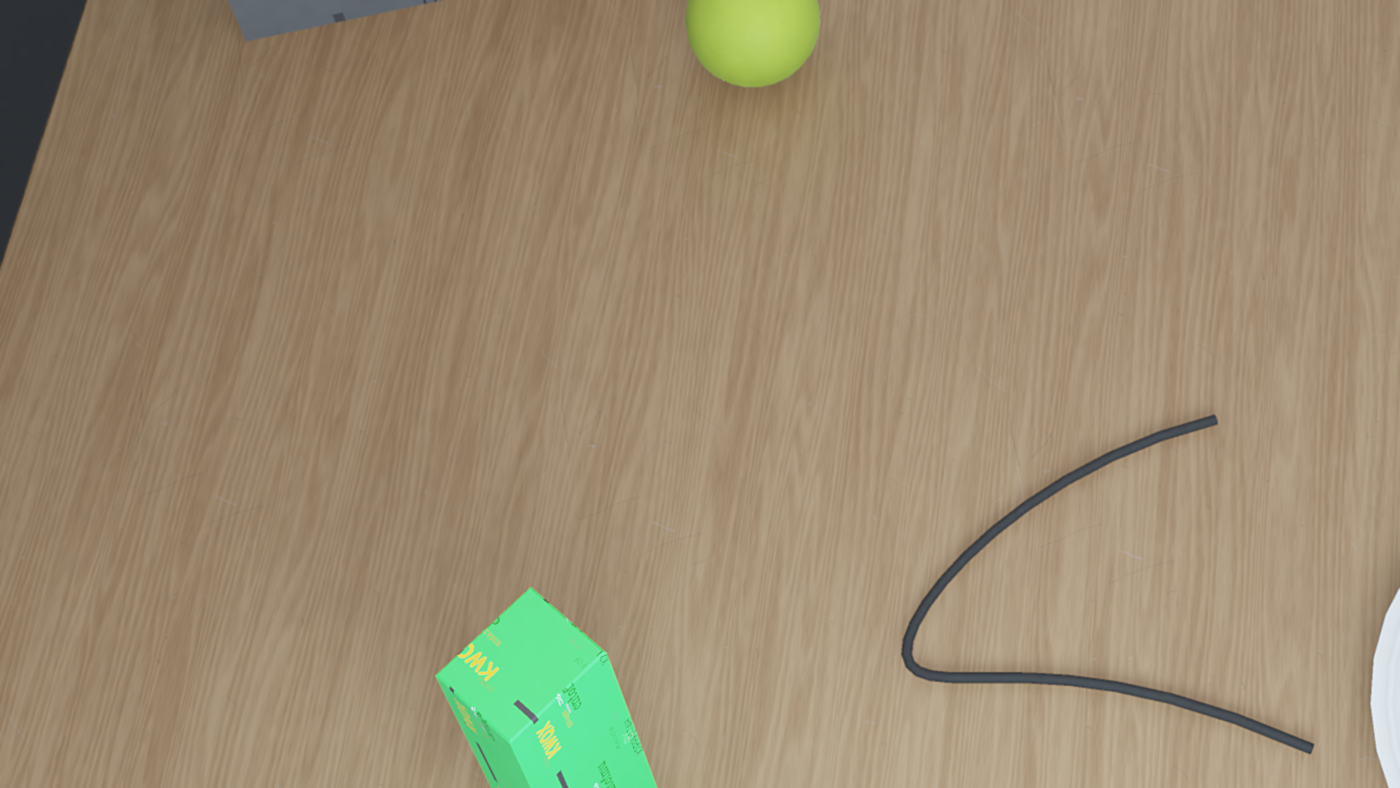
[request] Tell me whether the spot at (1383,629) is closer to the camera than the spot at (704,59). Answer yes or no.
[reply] Yes.
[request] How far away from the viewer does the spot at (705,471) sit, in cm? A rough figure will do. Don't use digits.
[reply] One hundred twenty-two centimetres.
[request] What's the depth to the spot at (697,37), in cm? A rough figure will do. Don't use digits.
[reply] One hundred thirty centimetres.
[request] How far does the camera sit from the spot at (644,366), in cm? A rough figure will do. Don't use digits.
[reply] One hundred twenty-six centimetres.
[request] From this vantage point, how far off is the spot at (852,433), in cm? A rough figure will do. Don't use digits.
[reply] One hundred twenty-two centimetres.
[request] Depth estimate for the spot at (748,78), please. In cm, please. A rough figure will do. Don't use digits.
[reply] One hundred thirty-one centimetres.
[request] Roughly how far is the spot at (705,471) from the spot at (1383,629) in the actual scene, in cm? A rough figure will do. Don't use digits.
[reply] Thirty centimetres.
